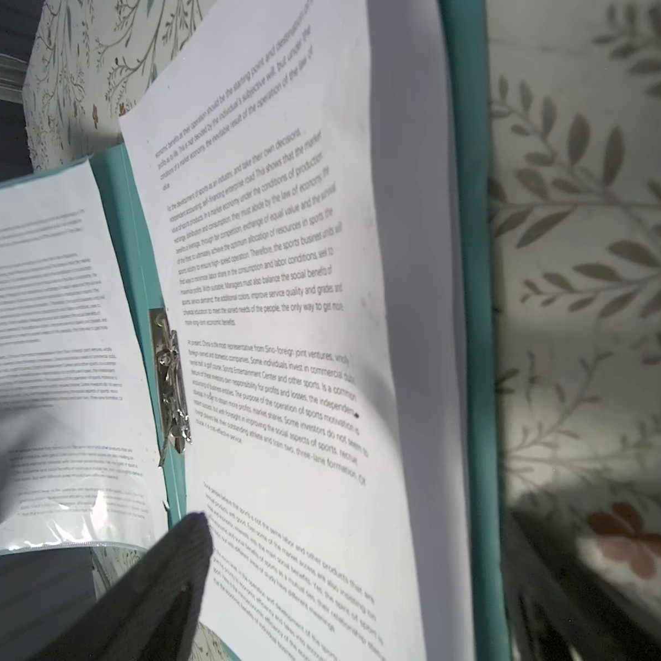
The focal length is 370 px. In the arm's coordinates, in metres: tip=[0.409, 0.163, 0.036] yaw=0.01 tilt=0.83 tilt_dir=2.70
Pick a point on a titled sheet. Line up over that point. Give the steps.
Titled sheet: pixel (17, 251)
Spot straight below the gripper: (406, 494)
Error right in the image: about -0.294 m
Error up in the image: about 0.074 m
Image right, in the arm's axes = (cos(yaw), sin(yaw)) = (cos(0.01), sin(0.01)) = (1.000, 0.010)
Image up, in the arm's axes = (-sin(yaw), cos(yaw)) = (-0.010, 1.000)
Move = error right * image right + error up * image up = -0.294 * (1.000, 0.010) + 0.074 * (-0.010, 1.000) = (-0.295, 0.071) m
Target = tip + move = (0.409, 0.163) + (-0.295, 0.071) = (0.114, 0.234) m
Distance to move = sqrt((-0.295)^2 + 0.071^2) = 0.303 m
Already lined up (within 0.02 m)? 0.303 >= 0.02, so no
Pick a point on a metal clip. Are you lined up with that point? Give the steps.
Metal clip: pixel (164, 338)
Spot straight below the gripper: (406, 494)
Error right in the image: about -0.190 m
Error up in the image: about 0.021 m
Image right, in the arm's axes = (cos(yaw), sin(yaw)) = (cos(0.01), sin(0.01)) = (1.000, 0.010)
Image up, in the arm's axes = (-sin(yaw), cos(yaw)) = (-0.010, 1.000)
Move = error right * image right + error up * image up = -0.190 * (1.000, 0.010) + 0.021 * (-0.010, 1.000) = (-0.190, 0.019) m
Target = tip + move = (0.409, 0.163) + (-0.190, 0.019) = (0.219, 0.182) m
Distance to move = sqrt((-0.190)^2 + 0.019^2) = 0.191 m
Lined up (within 0.02 m)? 0.191 >= 0.02, so no
